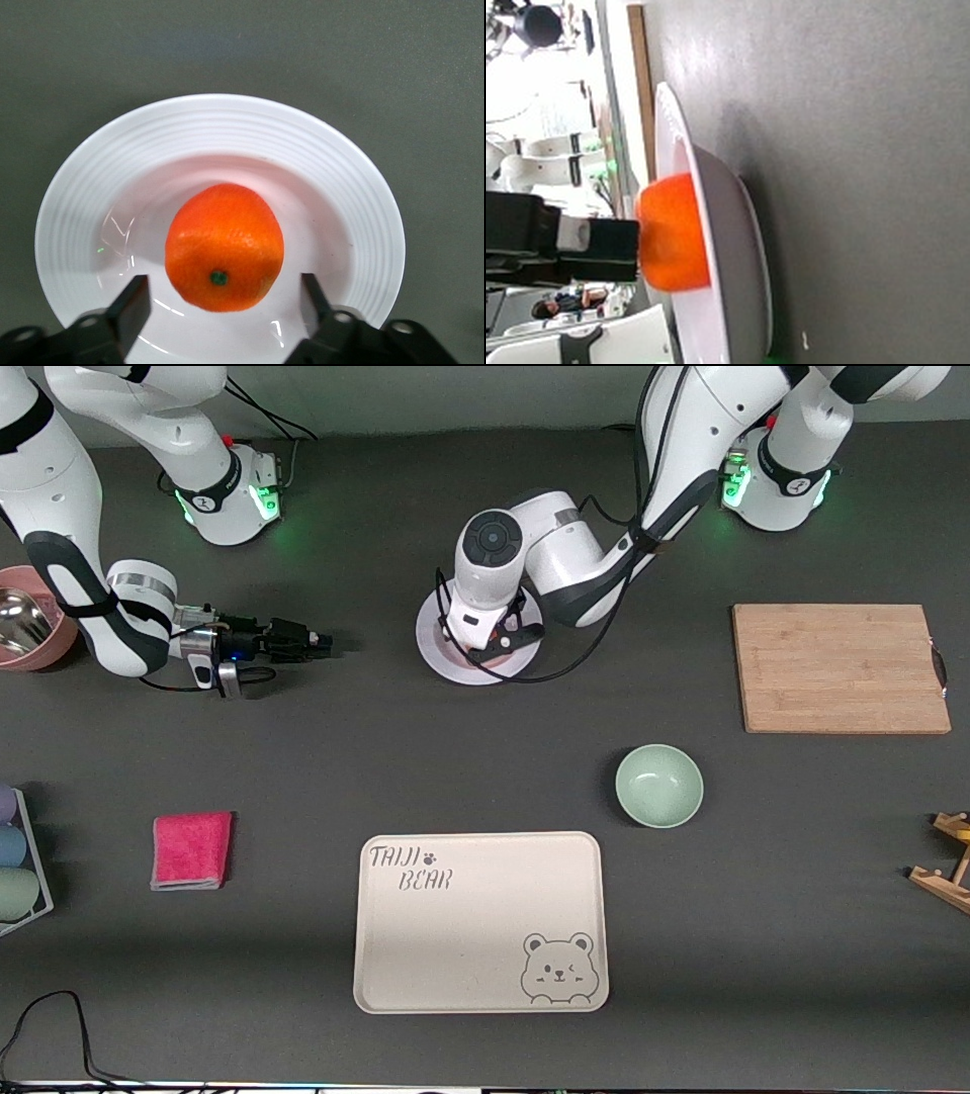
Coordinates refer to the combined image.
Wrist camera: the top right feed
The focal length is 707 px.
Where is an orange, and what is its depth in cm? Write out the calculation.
Pixel: (670, 233)
Edge pixels: (661, 178), (678, 291)
Span in the image = sqrt((678 - 661)^2 + (291 - 178)^2) = 114 px
Physical span ≈ 6.2 cm
Depth = focal length * physical span / span in the image = 707 * 6.2 / 114 = 38.5 cm
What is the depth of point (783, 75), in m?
0.29
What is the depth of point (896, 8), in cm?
18.4
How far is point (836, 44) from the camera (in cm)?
22.7
